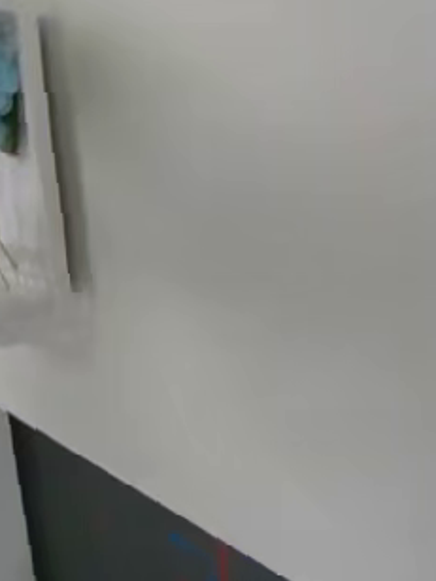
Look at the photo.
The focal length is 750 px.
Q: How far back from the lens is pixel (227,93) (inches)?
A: 22.6in
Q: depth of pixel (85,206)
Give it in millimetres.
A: 768mm
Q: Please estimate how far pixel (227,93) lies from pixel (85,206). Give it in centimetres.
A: 25.0cm
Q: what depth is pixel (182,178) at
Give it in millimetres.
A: 642mm
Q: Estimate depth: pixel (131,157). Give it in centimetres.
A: 68.7cm
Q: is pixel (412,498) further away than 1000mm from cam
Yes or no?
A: no
